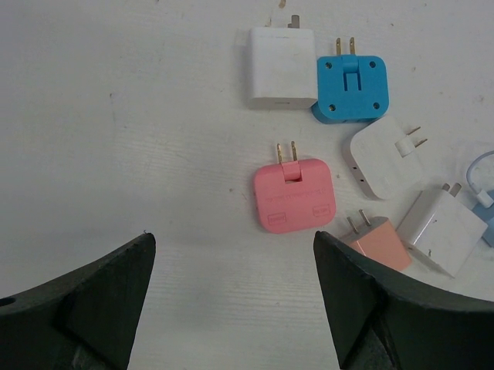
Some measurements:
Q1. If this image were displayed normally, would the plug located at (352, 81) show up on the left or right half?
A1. Right.

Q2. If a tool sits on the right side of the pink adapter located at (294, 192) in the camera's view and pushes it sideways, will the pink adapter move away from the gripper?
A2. No.

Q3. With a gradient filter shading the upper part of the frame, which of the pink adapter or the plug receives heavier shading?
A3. The plug.

